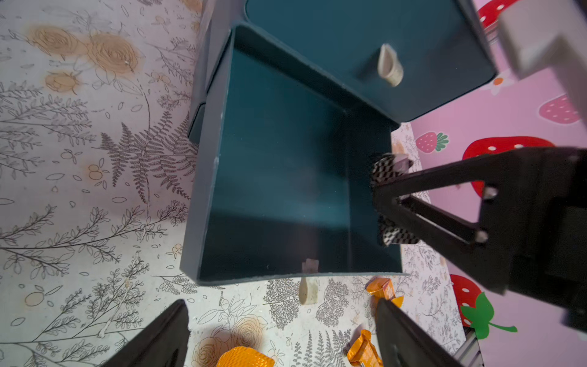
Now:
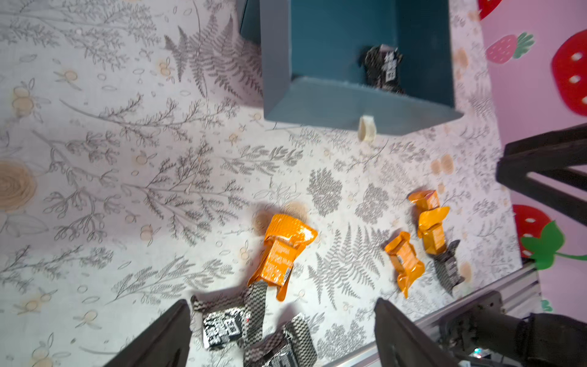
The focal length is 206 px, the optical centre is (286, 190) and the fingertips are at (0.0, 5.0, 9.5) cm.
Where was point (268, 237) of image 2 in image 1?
out of view
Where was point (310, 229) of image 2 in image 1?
[266, 357]
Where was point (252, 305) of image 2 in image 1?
out of view
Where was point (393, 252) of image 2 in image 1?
[355, 358]
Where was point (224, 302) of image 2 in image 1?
out of view
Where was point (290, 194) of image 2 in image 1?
[244, 308]
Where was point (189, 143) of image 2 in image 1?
[115, 264]
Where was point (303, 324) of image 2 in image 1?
out of view
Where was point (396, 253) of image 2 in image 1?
[359, 361]
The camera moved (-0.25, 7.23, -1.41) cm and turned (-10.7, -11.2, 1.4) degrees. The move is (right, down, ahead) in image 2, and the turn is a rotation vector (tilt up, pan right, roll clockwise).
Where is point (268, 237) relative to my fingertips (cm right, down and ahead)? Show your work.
Same point in image 1: out of view, so can't triangulate
Depth: about 22.5 cm
Right of the camera: about -2.0 cm
Down from the camera: about 4.9 cm
From the fingertips = (right, down, depth) - fingertips = (-2.0, 4.9, 22.5) - (0.0, 5.0, 9.5) = (-2.0, -0.1, 13.0) cm
Between the fingers? no
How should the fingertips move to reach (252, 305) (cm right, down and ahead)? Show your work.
Same point in image 1: out of view, so can't triangulate
Depth: about 21.7 cm
Right of the camera: about -3.5 cm
Down from the camera: about 11.3 cm
From the fingertips = (right, down, depth) - fingertips = (-3.5, 11.3, 21.7) - (0.0, 5.0, 9.5) = (-3.5, 6.3, 12.2) cm
Between the fingers? no
